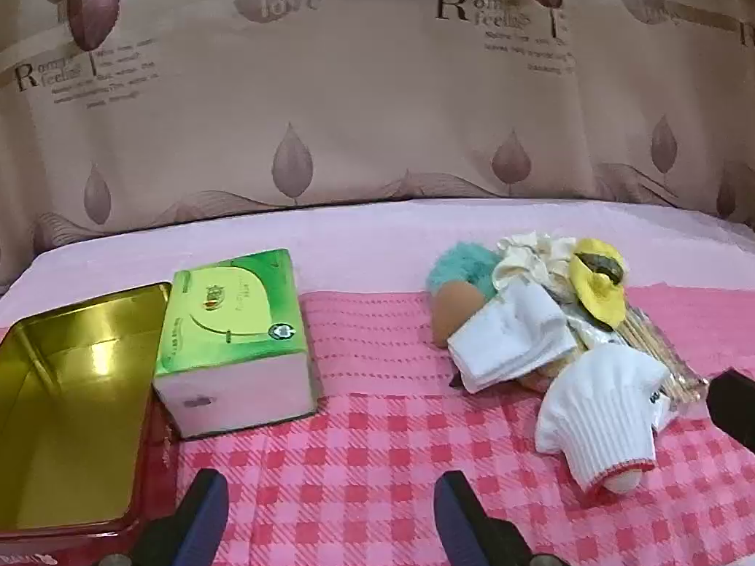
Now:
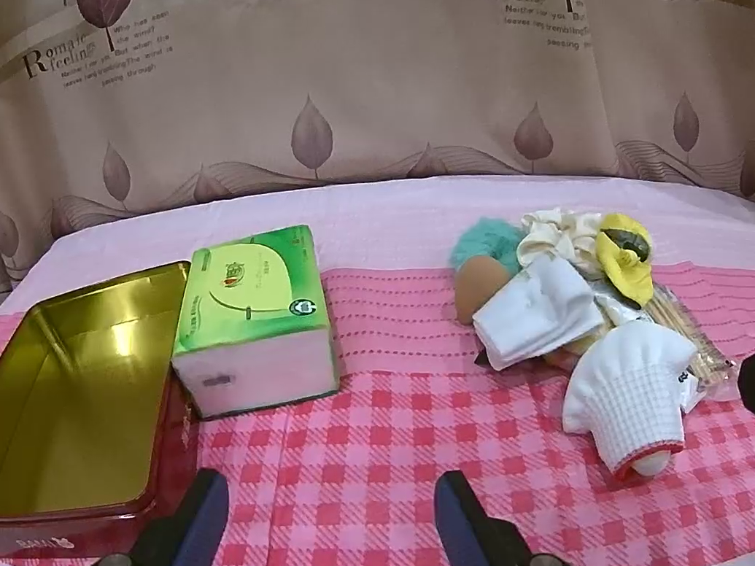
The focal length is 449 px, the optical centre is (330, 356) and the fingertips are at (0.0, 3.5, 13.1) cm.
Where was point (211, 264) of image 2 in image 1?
[192, 286]
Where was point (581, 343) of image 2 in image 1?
[554, 365]
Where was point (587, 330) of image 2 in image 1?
[560, 353]
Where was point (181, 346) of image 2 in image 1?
[162, 368]
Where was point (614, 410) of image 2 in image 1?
[585, 430]
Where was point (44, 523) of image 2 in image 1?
[27, 539]
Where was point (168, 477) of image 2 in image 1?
[150, 495]
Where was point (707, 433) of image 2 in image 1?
[680, 451]
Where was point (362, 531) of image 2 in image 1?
[340, 549]
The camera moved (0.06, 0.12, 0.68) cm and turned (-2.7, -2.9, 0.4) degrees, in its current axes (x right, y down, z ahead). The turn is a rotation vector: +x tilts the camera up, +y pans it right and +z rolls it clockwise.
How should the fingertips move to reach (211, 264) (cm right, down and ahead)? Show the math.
Same point in image 1: (192, 286)
Lens distortion: small
With the camera's turn undone = (192, 286) rotated by (2.7, 2.9, -0.4) degrees = (215, 266)
Shift in x = 215 - 211 = 4 px, too small to triangulate
Depth by eye: about 31.3 cm
Right of the camera: about -8.6 cm
Down from the camera: about -6.7 cm
Offset = (right, down, depth) - fingertips = (-8.6, -6.7, 31.3) - (0.0, 3.5, 13.1) = (-8.6, -10.2, 18.2) cm
Between the fingers? no
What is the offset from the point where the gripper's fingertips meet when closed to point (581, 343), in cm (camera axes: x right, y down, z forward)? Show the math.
Same point in image 1: (554, 365)
Lens distortion: too large to triangulate
Depth by eye: about 25.2 cm
Right of the camera: about 15.9 cm
Down from the camera: about -0.9 cm
Offset = (right, down, depth) - fingertips = (15.9, -0.9, 25.2) - (0.0, 3.5, 13.1) = (15.9, -4.4, 12.1) cm
Between the fingers? no
